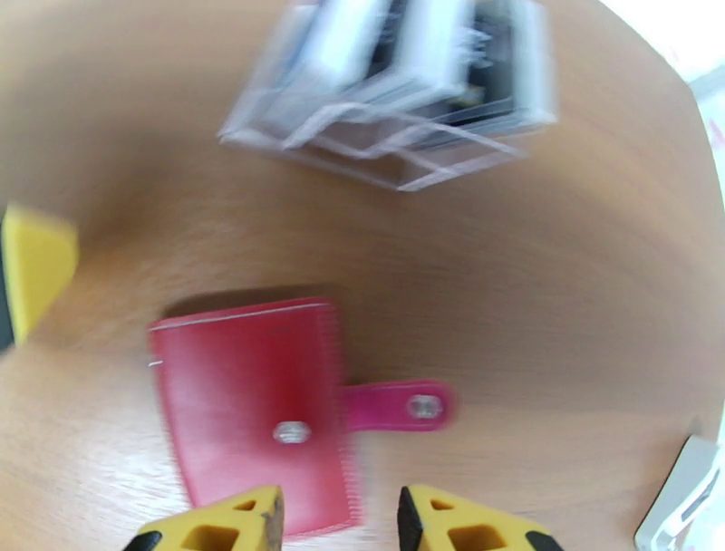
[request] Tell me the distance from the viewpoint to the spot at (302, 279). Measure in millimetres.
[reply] 170
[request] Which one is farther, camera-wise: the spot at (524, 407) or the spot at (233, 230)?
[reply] spot at (524, 407)
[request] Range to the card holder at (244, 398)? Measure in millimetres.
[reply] 149
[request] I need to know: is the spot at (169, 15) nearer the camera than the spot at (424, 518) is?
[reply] No.
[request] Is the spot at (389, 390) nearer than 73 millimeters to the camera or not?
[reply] No.
